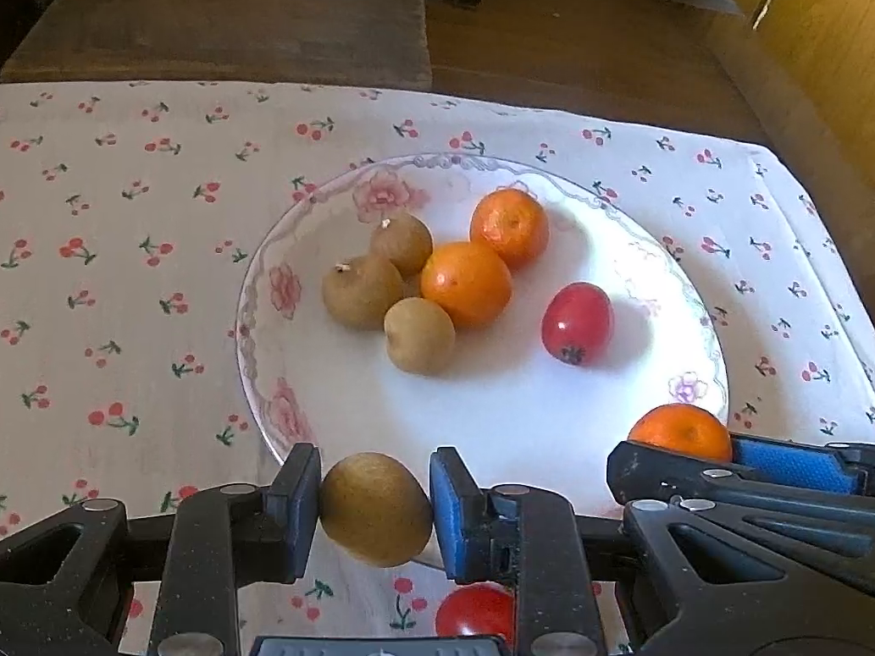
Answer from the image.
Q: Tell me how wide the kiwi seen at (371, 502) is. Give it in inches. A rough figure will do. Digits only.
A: 1
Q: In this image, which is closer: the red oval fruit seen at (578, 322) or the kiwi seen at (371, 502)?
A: kiwi
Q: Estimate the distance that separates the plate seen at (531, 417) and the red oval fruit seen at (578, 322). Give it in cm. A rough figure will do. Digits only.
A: 4
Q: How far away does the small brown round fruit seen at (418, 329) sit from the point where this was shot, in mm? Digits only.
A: 225
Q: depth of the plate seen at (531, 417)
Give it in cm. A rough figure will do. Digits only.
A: 23
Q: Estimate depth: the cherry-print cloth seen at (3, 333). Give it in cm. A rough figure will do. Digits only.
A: 23
